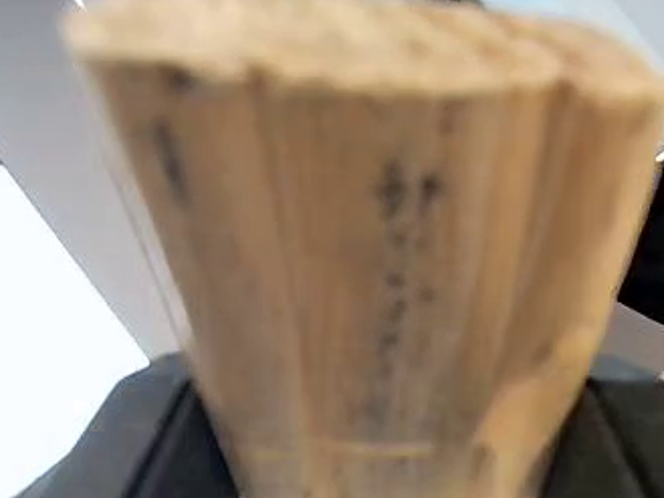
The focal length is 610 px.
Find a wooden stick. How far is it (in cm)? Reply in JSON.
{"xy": [392, 190], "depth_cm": 5.8}
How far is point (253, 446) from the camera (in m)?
0.075
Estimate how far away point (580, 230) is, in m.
0.062
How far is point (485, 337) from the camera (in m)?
0.065
